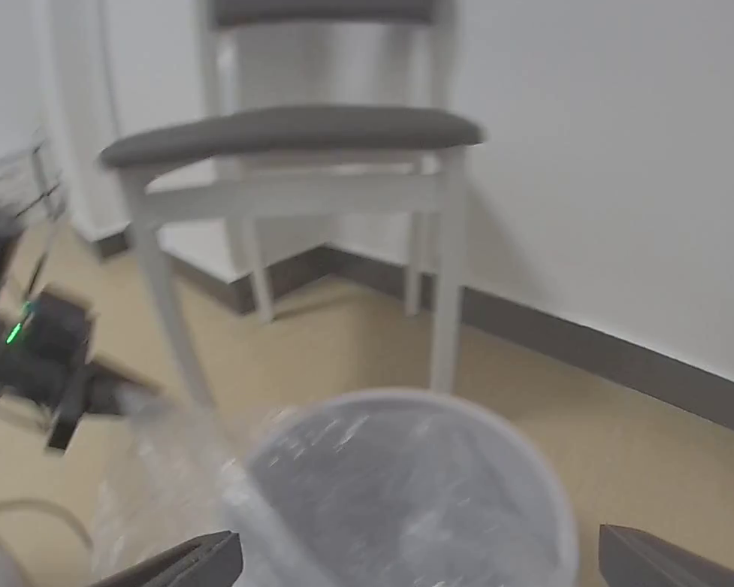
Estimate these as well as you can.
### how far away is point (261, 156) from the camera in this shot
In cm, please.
34.9 centimetres

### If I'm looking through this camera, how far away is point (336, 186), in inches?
15.1 inches

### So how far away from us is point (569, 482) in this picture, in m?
0.464 metres

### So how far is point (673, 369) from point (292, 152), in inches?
26.7 inches

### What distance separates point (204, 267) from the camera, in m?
0.945 metres

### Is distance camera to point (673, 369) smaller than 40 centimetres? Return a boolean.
False

